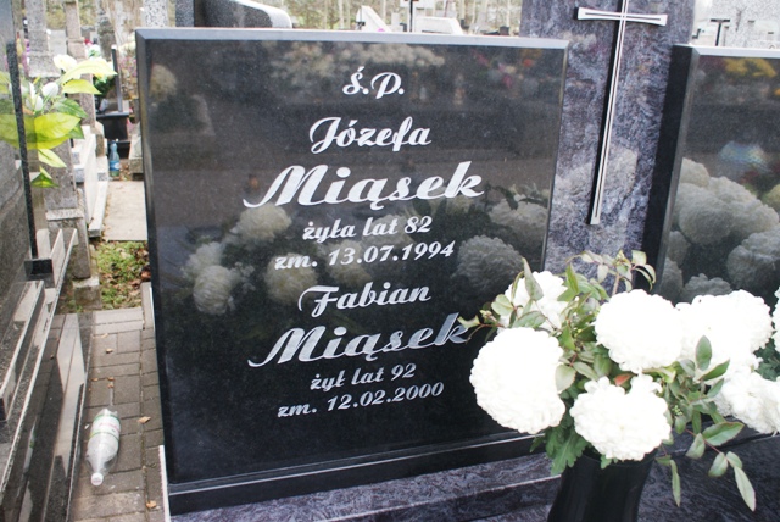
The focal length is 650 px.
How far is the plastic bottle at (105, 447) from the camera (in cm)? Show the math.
Endpoints: (109, 408), (95, 486)
True span ≈ 25.6 cm
Apparent span = √((109 - 95)² + (486 - 408)²) = 79 px
Depth = focal length · true span / apparent span = 650 · 25.6 / 79 = 210.6 cm
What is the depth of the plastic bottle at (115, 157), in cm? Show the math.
Endpoints: (113, 140), (115, 178)
True span ≈ 31.8 cm
Apparent span = √((115 - 113)² + (178 - 140)²) = 38 px
Depth = focal length · true span / apparent span = 650 · 31.8 / 38 = 543.9 cm
